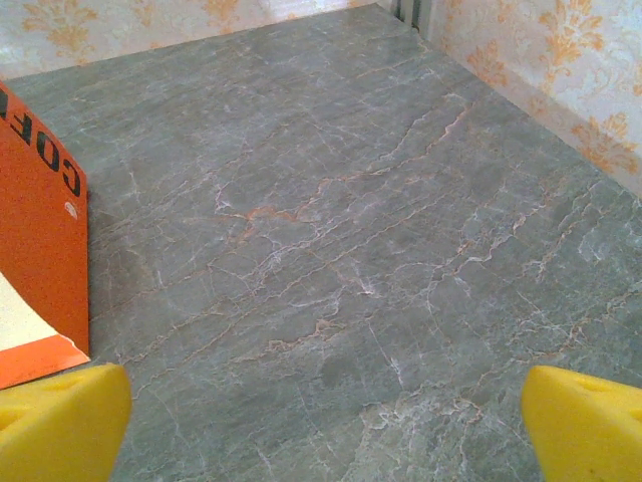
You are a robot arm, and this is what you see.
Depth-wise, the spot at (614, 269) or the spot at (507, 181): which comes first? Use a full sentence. Out of the spot at (614, 269) and the spot at (507, 181), closest to the camera is the spot at (614, 269).
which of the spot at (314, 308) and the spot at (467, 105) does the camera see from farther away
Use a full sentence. Comparing how far the spot at (314, 308) and the spot at (467, 105) are from the camera, the farther is the spot at (467, 105).
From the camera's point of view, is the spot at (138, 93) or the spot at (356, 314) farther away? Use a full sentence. As for the spot at (356, 314) and the spot at (138, 93), the farther away is the spot at (138, 93).
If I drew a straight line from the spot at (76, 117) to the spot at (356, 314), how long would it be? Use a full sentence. The estimated distance from the spot at (356, 314) to the spot at (76, 117) is 278mm.
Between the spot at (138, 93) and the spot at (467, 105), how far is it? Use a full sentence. A straight line from the spot at (467, 105) to the spot at (138, 93) would be 266mm long.
